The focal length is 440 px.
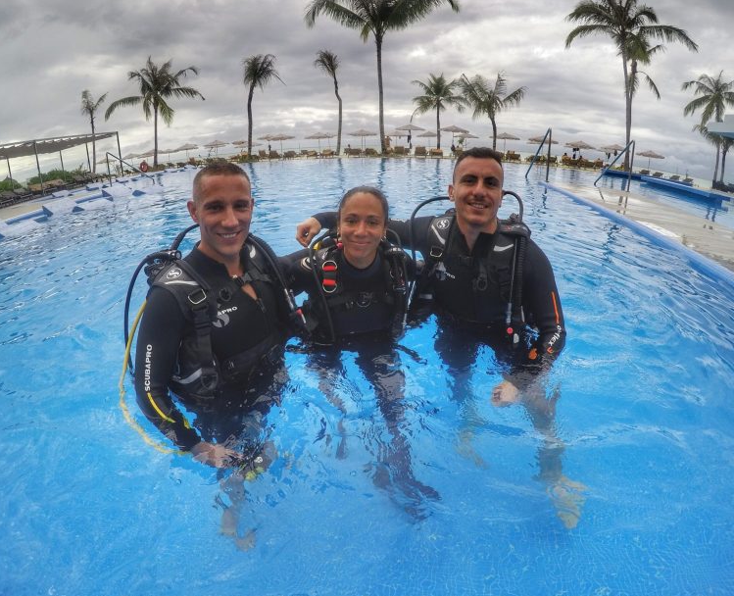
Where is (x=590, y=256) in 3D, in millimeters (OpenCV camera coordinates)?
(4428, -825, 8817)

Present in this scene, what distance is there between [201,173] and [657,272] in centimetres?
785

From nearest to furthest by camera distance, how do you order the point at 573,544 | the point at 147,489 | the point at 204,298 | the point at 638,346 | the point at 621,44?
the point at 204,298 < the point at 573,544 < the point at 147,489 < the point at 638,346 < the point at 621,44

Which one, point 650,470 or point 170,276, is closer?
point 170,276

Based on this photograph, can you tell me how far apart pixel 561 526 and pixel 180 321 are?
262cm

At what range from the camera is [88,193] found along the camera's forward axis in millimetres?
18598

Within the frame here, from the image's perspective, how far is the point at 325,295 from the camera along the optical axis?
2997 mm

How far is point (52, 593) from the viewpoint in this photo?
2.47 meters

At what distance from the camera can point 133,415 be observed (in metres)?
3.93

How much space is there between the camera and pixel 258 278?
264cm

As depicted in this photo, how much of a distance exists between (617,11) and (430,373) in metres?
31.4

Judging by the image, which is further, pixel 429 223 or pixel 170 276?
pixel 429 223

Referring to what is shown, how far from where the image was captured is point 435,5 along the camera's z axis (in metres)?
30.1

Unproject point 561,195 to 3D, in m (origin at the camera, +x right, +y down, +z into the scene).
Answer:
(7.10, -3.75, 16.27)

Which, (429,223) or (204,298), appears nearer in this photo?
(204,298)

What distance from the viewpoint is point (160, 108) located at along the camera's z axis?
32488 millimetres

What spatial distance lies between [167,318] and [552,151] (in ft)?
260

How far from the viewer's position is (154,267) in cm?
251

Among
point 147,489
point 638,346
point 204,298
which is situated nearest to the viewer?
point 204,298

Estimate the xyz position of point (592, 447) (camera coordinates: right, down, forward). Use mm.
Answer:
(1841, 1223, 3620)

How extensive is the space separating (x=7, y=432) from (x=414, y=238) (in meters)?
4.06

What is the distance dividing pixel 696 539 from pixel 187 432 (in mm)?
3107

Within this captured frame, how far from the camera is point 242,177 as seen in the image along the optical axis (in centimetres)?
243
